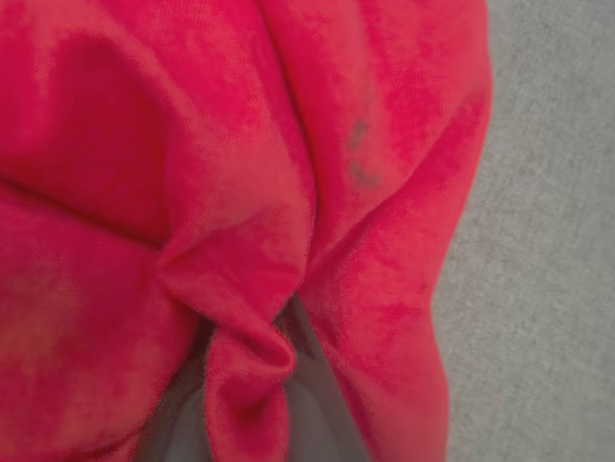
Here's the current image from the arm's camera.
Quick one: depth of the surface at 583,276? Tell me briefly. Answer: 13.8cm from the camera.
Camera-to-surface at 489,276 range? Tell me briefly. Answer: Roughly 12.5cm from the viewpoint.
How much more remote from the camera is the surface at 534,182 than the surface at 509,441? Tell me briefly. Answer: I'd say 2.1cm.
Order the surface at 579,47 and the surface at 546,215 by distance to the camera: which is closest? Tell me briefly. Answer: The surface at 546,215, I think.
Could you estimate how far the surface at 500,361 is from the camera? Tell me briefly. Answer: I'd estimate 12.1cm.
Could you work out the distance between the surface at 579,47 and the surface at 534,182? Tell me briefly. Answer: Just about 5.5cm.
